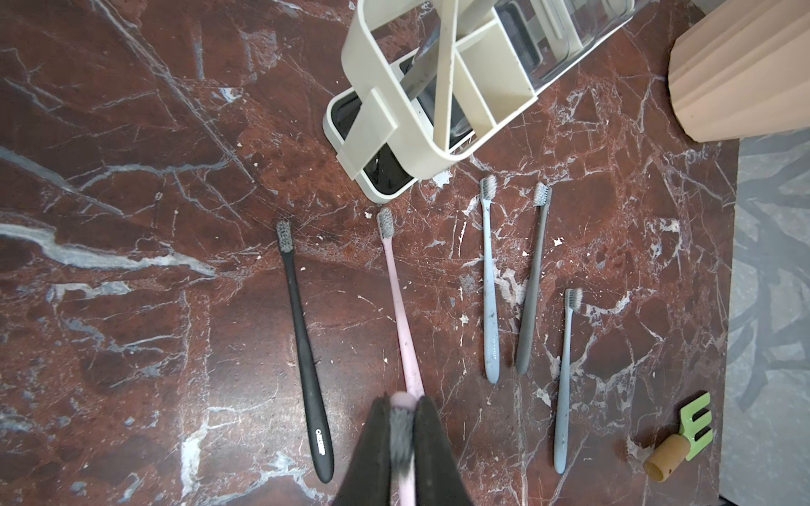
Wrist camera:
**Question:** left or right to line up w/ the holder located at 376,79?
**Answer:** Left.

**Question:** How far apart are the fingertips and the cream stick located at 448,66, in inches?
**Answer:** 5.5 inches.

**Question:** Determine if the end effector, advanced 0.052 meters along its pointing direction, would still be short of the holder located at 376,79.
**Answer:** Yes.

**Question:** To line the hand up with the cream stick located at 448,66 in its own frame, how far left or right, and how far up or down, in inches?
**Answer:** Right 0.8 inches; up 4.0 inches.

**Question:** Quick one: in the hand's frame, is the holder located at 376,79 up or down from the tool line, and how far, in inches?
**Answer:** Up 3.8 inches.

